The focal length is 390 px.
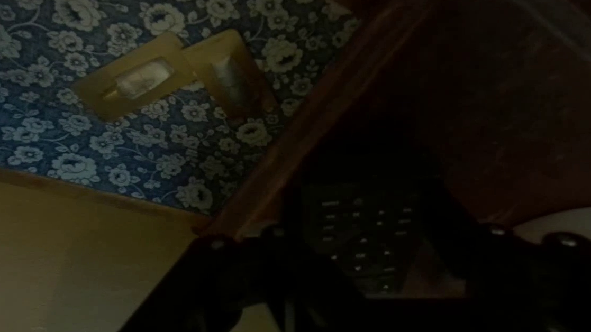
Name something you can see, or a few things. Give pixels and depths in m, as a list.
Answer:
- remote control [361, 232]: 0.163 m

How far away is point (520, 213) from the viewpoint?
8.81 inches

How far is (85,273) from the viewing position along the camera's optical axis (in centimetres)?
38.3

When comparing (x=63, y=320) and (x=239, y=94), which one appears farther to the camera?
(x=63, y=320)

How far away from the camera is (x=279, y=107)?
0.825 ft

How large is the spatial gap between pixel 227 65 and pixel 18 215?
29.9cm

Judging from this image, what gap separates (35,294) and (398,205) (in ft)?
1.166

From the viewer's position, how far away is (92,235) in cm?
40.4

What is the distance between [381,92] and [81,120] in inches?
7.28

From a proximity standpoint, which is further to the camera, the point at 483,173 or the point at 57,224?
the point at 57,224

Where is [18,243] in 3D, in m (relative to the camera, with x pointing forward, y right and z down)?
(0.366, -0.261, 0.073)

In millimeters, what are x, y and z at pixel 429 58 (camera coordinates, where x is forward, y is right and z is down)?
(135, 47, -38)

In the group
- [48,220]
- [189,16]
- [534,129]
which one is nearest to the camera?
[534,129]

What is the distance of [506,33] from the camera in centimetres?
13.2

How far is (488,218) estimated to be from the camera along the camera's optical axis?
0.223m

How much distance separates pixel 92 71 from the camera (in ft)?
0.714

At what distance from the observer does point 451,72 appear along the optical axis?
0.463ft

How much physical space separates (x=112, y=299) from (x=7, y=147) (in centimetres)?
23.3
